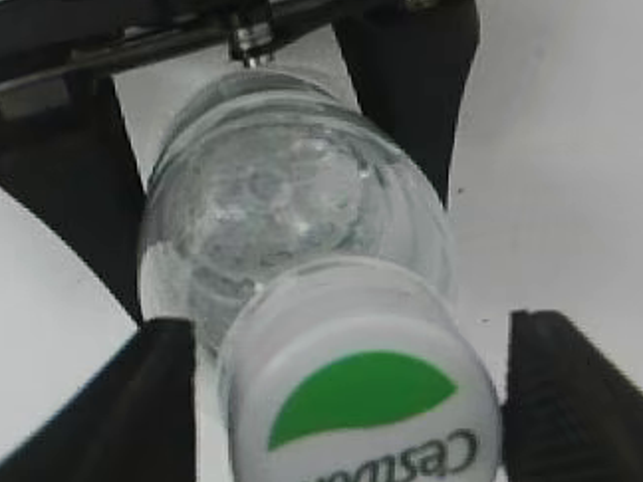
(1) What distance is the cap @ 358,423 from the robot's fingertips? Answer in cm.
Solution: 1.7cm
